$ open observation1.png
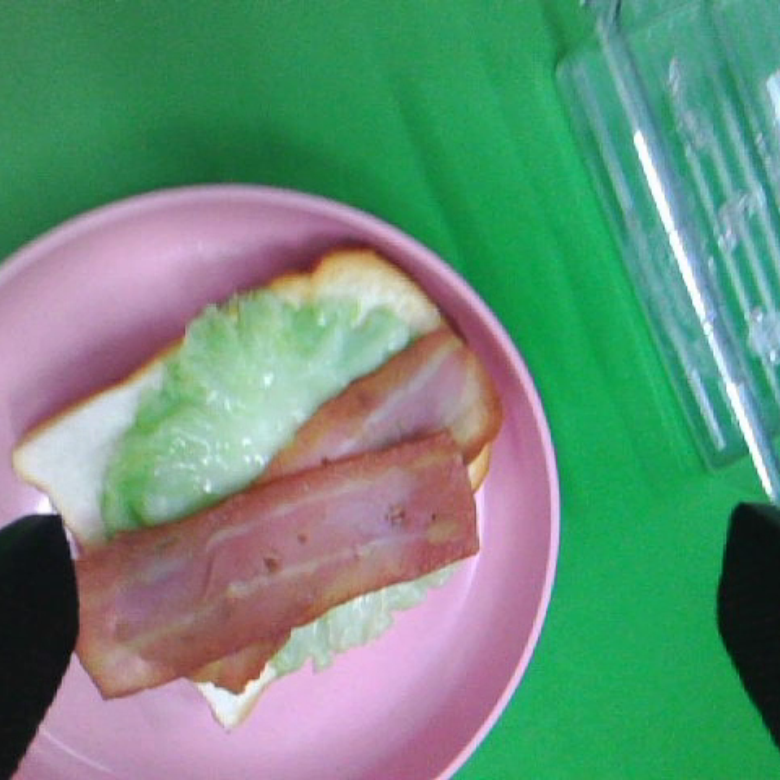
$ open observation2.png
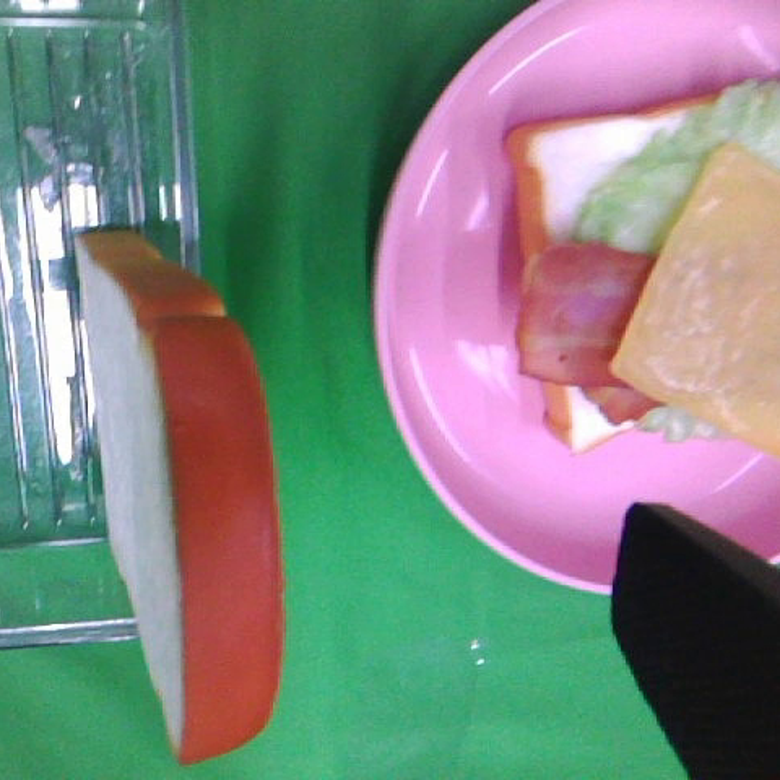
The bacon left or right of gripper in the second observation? right
